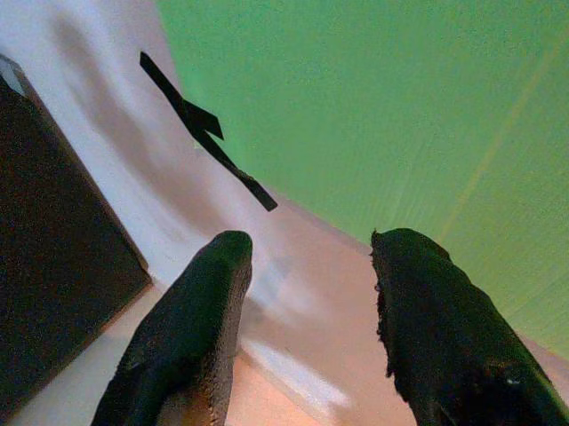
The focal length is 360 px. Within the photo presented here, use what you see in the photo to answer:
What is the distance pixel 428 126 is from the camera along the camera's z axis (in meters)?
0.120

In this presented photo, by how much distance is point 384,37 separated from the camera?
0.110 meters

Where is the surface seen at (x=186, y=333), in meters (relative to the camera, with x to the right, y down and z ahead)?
(-0.017, 0.021, 0.062)

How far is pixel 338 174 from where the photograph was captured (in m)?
0.164

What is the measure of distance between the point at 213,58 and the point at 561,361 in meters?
0.204

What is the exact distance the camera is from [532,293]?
137 mm

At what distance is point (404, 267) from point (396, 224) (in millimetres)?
81

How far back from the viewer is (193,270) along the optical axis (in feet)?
0.257

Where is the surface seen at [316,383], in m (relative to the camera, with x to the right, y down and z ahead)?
(0.044, 0.230, 0.472)

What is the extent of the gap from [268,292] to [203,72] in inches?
8.64

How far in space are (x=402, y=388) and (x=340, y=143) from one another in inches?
3.93

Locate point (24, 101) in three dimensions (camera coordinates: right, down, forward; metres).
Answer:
(-0.310, -0.132, 0.430)

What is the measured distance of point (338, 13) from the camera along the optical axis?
0.115 meters

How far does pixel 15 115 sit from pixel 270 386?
0.557 m

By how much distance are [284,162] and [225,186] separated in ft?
0.264

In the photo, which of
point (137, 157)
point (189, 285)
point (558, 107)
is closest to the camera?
point (189, 285)

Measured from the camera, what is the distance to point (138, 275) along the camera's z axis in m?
0.780

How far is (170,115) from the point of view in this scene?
239 mm

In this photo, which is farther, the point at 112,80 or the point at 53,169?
the point at 53,169

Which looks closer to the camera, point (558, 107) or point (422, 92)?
point (558, 107)

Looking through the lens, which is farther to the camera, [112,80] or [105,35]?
[112,80]

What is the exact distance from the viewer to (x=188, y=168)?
0.276 metres

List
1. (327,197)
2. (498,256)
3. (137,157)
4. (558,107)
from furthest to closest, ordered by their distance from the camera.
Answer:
(137,157)
(327,197)
(498,256)
(558,107)
